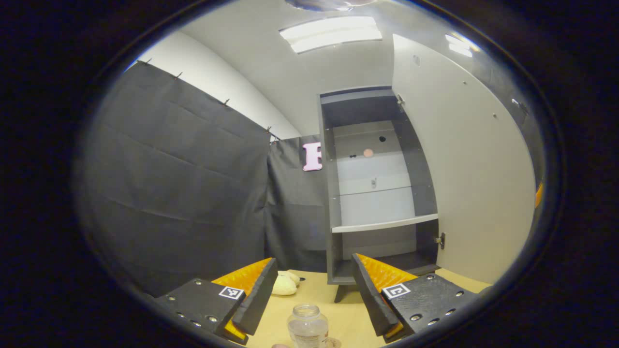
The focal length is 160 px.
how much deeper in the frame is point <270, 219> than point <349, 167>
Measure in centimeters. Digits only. 39.6
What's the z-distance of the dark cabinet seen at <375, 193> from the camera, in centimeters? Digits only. 71.4
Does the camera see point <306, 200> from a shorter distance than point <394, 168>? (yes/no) no
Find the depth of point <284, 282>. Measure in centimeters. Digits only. 48.6
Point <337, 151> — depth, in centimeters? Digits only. 86.3
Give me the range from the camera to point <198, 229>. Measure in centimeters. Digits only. 70.3
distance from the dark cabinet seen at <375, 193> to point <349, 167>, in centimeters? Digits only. 20.7
